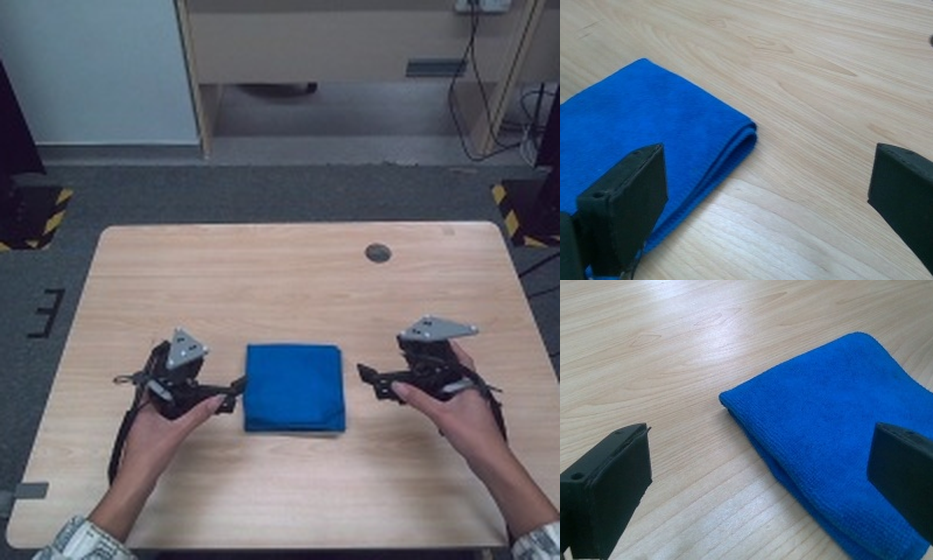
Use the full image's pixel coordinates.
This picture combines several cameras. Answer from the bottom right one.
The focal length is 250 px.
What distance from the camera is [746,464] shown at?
171 millimetres

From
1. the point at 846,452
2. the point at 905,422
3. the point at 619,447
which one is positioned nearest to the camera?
the point at 619,447

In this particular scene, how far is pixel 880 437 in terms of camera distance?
0.308 feet

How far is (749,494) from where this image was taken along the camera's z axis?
0.158 meters

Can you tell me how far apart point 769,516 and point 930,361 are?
228mm

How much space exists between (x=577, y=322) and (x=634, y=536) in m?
0.229

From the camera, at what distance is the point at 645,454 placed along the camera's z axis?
85 millimetres

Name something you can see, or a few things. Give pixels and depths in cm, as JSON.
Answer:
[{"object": "cloth", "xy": [845, 432], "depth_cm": 17.3}]

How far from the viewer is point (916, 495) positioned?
79 millimetres

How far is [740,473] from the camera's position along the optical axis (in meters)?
0.166

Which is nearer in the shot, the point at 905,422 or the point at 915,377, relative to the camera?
the point at 905,422

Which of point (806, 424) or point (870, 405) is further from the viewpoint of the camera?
point (870, 405)

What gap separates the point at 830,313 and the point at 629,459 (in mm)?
291

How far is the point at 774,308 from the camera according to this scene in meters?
0.294

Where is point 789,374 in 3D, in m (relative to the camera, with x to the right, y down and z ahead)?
(0.032, -0.035, 0.197)

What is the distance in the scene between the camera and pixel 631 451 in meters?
0.076

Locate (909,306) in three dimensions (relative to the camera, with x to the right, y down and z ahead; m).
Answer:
(0.199, -0.140, 0.321)

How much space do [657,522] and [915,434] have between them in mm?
133
